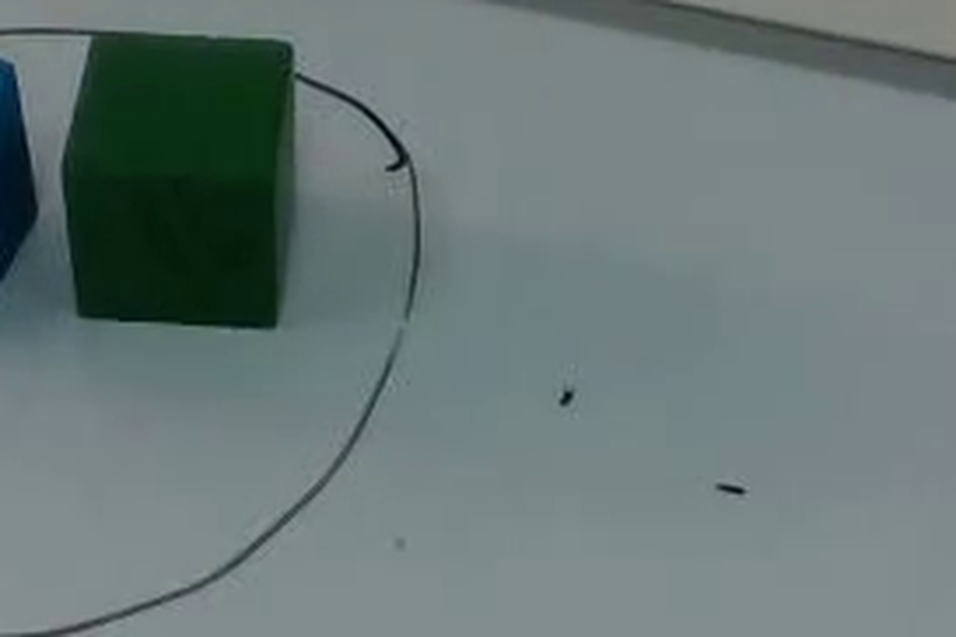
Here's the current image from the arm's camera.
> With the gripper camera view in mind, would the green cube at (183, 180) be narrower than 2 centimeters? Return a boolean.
false
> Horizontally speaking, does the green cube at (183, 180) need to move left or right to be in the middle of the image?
right
